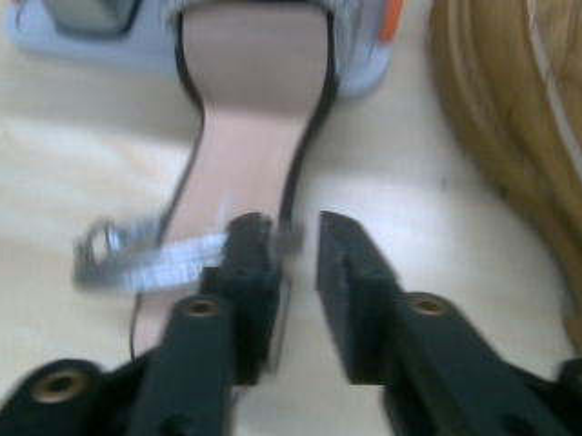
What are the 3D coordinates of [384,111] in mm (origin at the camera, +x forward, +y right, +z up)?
(211, 48, 55)

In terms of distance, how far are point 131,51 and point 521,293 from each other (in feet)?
0.77

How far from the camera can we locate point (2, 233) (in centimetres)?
21.0

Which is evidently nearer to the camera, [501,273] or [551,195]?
[551,195]

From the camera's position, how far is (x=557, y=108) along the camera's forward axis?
141 mm

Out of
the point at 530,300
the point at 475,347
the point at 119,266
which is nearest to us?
the point at 475,347

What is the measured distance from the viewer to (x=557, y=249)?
0.17 m

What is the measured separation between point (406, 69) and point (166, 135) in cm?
13.5

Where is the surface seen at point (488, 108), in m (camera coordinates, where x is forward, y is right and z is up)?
(0.175, 0.083, 0.047)

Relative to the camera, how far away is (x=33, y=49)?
0.23 meters

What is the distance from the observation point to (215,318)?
0.07 metres

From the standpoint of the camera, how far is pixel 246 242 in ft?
0.30

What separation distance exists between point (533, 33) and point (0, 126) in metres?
0.28

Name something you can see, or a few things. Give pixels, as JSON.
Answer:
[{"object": "strap", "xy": [144, 255]}]

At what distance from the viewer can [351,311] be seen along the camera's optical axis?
0.08 metres

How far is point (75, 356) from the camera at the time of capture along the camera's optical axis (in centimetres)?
19.1

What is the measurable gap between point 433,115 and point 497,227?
64mm

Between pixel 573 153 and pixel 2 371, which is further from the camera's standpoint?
pixel 2 371
